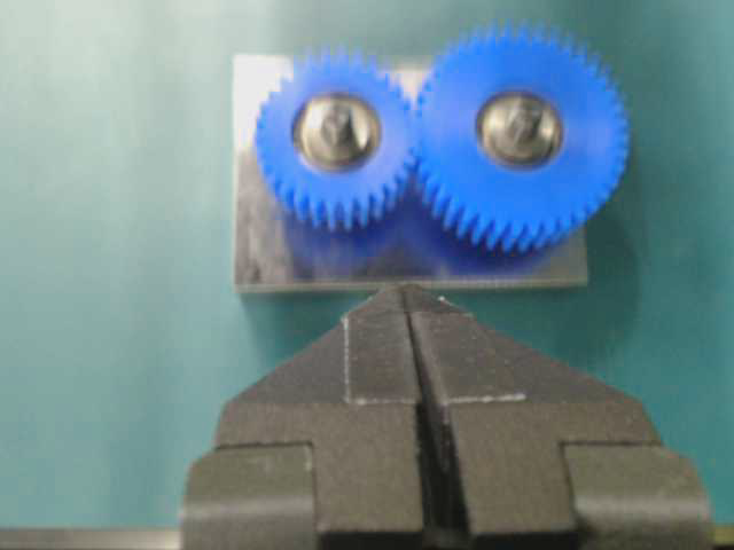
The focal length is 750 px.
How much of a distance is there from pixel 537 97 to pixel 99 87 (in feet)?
0.693

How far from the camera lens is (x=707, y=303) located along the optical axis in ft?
1.106

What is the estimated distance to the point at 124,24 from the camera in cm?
37.4

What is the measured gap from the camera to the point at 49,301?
0.332m

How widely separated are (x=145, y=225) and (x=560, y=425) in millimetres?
289

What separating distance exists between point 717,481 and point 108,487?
0.254m

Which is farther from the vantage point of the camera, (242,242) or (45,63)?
(45,63)

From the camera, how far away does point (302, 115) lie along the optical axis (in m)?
0.289

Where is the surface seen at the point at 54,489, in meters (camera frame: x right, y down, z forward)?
(-0.127, 0.084, 0.307)

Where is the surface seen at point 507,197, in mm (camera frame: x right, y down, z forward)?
(54, -33, 279)

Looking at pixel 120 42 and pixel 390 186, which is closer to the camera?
pixel 390 186

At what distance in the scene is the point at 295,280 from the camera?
0.311 m

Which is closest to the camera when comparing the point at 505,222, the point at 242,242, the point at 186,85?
the point at 505,222

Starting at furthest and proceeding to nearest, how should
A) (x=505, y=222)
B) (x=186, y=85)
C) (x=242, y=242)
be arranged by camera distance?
(x=186, y=85)
(x=242, y=242)
(x=505, y=222)

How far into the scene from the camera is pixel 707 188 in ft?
1.161

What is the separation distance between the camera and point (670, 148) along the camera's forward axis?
360 millimetres

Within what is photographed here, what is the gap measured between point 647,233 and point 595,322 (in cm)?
5.1

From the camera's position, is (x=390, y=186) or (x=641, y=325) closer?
(x=390, y=186)

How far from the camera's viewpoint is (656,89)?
0.369 metres

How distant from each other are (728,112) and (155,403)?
30.5 centimetres

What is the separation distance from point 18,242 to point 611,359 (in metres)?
0.272

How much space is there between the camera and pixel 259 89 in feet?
1.104

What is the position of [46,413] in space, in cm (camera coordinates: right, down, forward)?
(-13.5, 5.4, 31.7)
